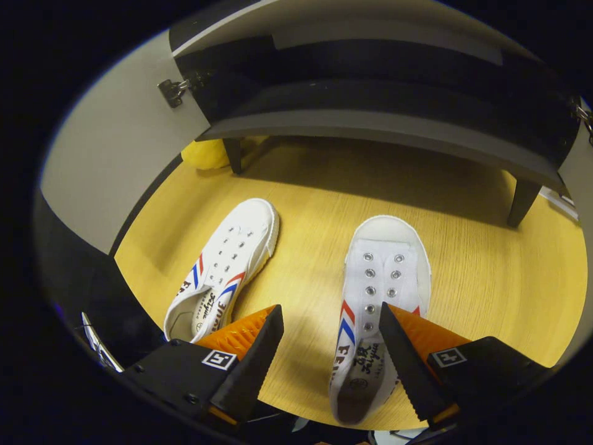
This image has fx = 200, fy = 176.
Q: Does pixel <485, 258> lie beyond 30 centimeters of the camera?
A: No.
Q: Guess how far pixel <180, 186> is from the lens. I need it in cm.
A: That's 40.0 centimeters.
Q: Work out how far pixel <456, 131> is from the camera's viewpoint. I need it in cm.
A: It's about 11.4 centimeters away.
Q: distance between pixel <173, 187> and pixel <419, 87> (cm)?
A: About 54.5 centimeters apart.
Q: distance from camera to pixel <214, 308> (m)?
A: Depth: 0.156 meters.
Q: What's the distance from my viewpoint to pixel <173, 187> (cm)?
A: It's roughly 41.0 centimeters from the lens.
